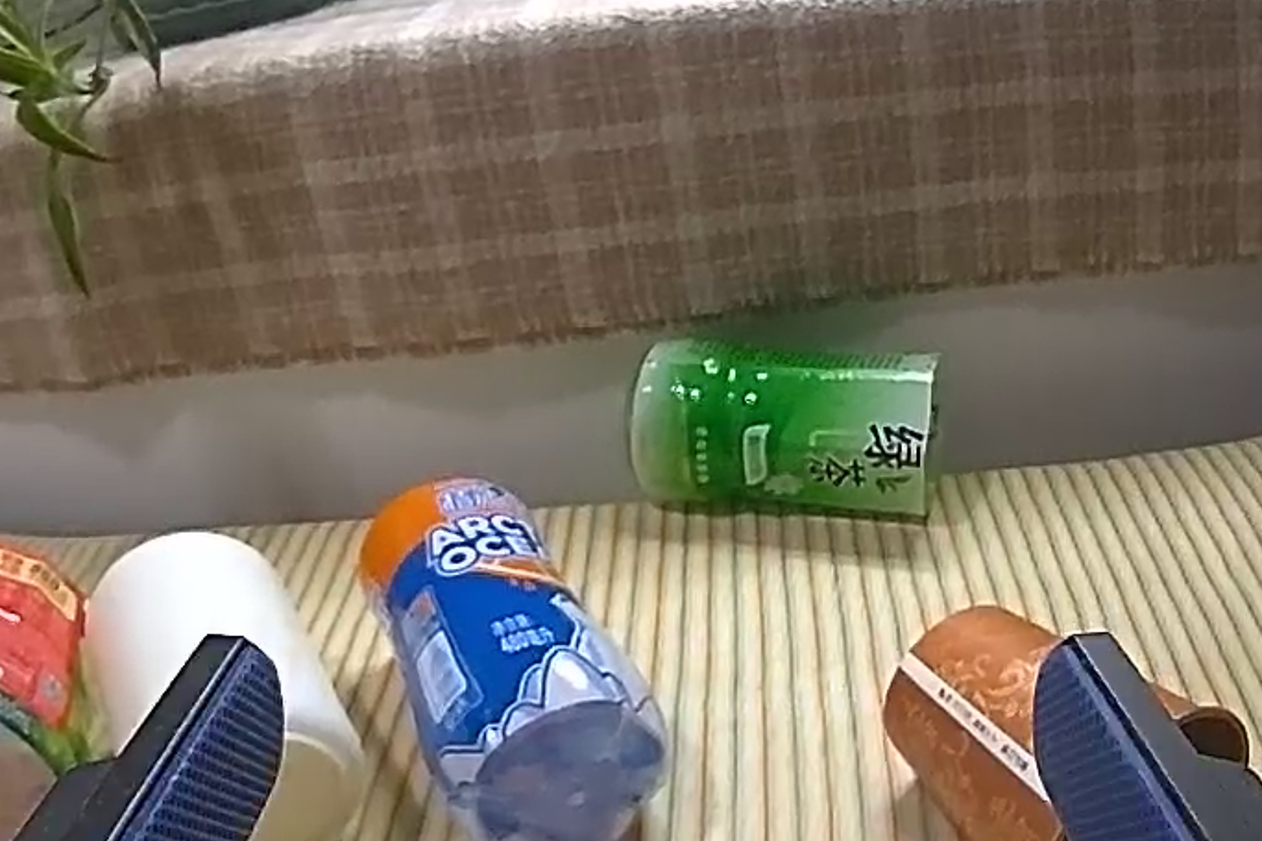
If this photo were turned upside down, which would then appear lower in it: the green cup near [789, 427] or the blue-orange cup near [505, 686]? The green cup.
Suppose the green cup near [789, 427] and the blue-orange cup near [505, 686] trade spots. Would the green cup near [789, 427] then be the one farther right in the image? No.
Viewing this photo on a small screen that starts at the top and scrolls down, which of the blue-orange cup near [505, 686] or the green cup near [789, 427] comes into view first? The green cup.
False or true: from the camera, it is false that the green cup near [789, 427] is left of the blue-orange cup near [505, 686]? True.
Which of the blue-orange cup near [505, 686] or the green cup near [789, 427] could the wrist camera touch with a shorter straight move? The blue-orange cup.
